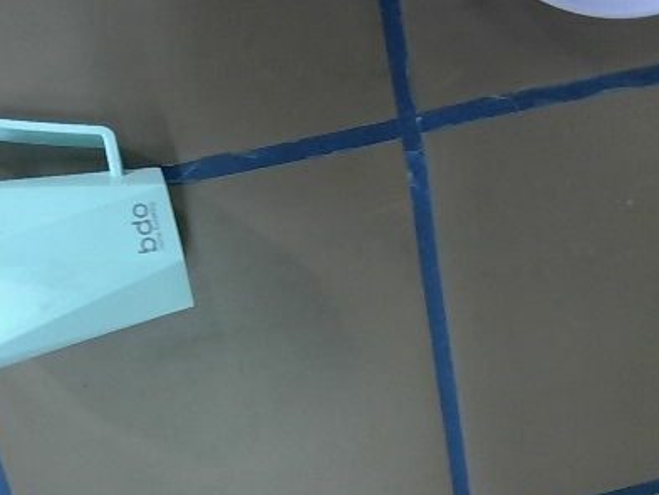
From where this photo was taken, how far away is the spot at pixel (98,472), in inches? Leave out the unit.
15.8
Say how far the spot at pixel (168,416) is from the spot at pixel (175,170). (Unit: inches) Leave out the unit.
5.1
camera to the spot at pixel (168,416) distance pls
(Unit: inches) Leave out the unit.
15.8
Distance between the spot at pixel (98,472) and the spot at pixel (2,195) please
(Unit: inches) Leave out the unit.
6.6
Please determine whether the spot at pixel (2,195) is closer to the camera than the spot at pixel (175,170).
Yes.
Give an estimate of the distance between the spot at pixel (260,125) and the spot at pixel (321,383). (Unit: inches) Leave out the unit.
5.5
